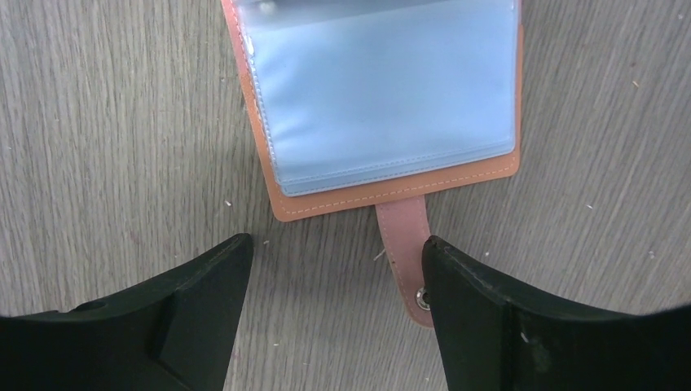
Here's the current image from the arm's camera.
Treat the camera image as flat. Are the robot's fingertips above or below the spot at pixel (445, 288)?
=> above
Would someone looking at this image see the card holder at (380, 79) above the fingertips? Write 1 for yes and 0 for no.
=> 1
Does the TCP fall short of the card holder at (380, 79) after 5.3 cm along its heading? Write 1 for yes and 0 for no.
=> 0
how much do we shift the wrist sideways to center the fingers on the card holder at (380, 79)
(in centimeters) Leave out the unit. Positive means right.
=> +1.7
